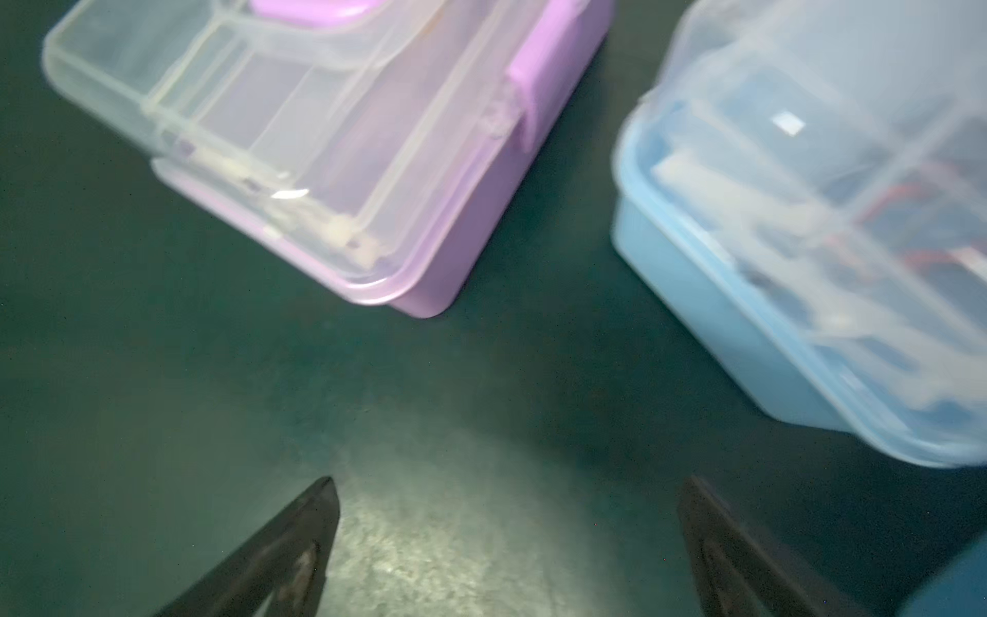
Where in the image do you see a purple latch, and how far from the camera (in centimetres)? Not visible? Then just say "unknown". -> (534, 102), 16.6 centimeters
